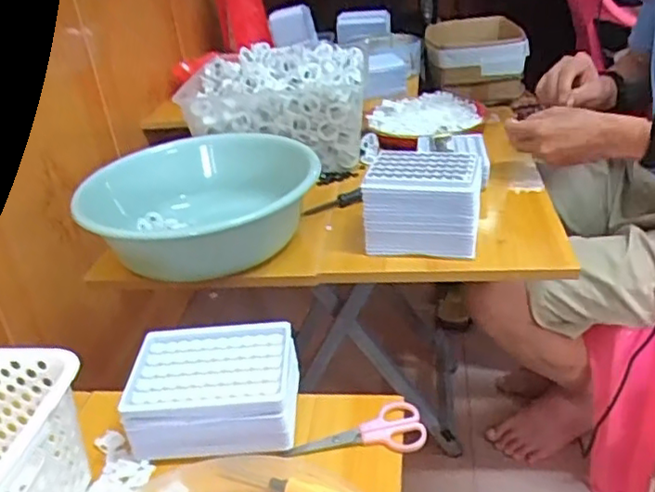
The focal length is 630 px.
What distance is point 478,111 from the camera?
1031 mm

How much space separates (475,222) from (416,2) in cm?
95.0

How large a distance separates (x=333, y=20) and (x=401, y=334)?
666 mm

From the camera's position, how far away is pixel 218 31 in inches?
57.84

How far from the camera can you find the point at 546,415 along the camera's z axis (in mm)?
1128

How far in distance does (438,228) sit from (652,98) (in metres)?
0.54

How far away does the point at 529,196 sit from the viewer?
34.58 inches

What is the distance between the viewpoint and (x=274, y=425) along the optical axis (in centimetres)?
49.2

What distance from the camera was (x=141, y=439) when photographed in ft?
1.65

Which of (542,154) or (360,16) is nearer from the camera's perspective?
(542,154)

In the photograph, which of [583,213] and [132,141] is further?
[132,141]

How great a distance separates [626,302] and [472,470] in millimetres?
420

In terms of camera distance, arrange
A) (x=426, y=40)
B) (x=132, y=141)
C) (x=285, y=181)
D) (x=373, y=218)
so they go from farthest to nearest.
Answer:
(x=426, y=40) > (x=132, y=141) > (x=285, y=181) > (x=373, y=218)

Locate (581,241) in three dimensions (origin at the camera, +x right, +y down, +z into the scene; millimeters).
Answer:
(335, -6, 834)

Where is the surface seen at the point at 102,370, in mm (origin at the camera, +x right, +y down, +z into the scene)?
(-463, 257, 1300)

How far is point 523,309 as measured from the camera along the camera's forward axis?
84.1 cm

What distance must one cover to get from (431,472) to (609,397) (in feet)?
1.05

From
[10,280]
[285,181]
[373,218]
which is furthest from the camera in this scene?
[10,280]

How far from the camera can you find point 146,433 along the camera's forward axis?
0.50 m

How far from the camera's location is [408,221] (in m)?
0.72

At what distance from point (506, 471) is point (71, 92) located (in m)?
0.97

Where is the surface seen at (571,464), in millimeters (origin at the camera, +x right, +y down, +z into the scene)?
(412, 370, 1068)

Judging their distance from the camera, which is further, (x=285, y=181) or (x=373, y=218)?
(x=285, y=181)
